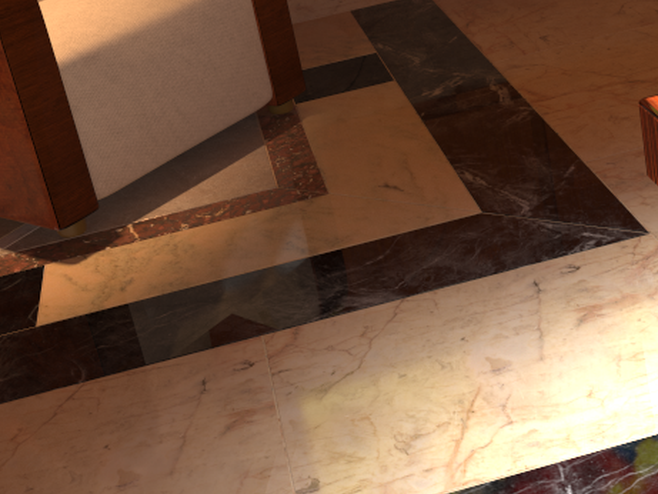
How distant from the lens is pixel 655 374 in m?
1.72

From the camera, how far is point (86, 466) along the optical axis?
182 cm

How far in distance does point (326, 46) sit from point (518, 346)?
1641 mm

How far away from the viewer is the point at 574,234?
83.4 inches

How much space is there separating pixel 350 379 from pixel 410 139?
34.7 inches

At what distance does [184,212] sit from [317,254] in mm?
399

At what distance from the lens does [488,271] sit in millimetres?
2067

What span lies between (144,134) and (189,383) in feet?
2.51

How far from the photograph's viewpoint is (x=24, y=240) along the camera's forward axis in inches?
101

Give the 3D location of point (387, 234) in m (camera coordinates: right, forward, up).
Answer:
(0.10, 2.26, 0.02)

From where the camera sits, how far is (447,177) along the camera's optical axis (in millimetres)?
2425

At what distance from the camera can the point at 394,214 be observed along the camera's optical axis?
233cm

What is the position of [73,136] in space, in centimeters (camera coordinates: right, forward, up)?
(-49, 244, 21)

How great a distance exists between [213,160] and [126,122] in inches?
11.0

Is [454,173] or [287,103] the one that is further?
[287,103]

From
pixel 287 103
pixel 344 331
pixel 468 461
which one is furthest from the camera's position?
pixel 287 103

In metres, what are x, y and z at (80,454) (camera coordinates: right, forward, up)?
(-0.35, 1.85, -0.29)

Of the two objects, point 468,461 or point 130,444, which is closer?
point 468,461

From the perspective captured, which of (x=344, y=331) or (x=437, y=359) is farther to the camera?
(x=344, y=331)

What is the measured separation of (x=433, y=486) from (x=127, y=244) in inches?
40.5

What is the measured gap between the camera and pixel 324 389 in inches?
73.3

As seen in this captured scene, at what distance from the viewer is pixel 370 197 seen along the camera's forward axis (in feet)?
7.93

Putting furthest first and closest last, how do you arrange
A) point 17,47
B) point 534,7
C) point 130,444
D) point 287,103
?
1. point 534,7
2. point 287,103
3. point 17,47
4. point 130,444
